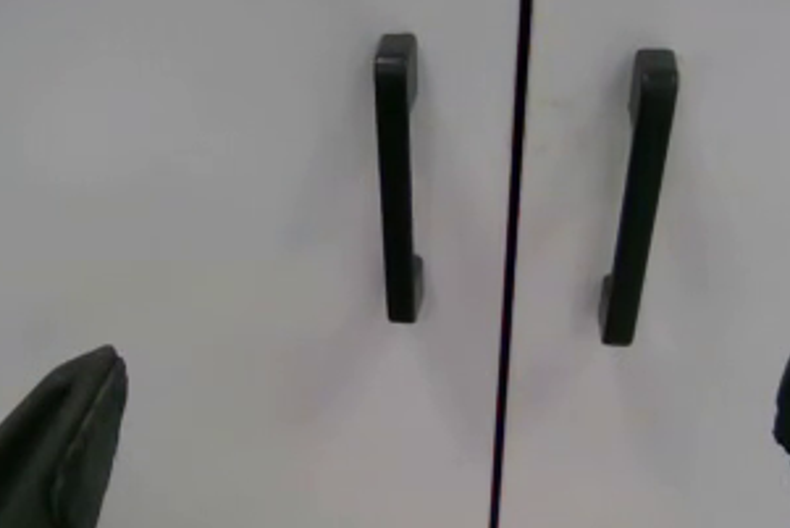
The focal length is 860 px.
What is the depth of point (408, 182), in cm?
26.3
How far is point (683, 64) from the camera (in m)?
0.244
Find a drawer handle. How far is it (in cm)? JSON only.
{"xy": [654, 85], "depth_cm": 23.3}
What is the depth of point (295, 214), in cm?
29.3
